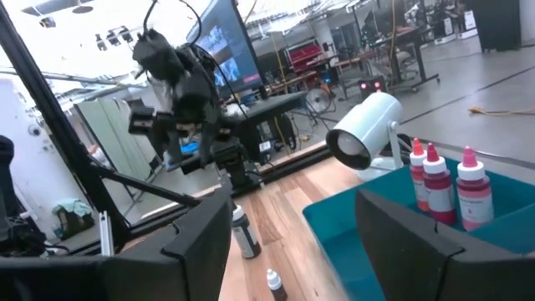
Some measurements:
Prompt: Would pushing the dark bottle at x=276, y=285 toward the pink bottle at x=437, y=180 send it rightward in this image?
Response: yes

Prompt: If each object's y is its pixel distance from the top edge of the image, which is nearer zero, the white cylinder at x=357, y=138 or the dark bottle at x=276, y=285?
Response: the white cylinder

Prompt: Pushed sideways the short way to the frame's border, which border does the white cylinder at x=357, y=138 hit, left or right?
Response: right

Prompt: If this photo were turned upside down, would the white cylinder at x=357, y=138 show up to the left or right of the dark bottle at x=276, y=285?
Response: left

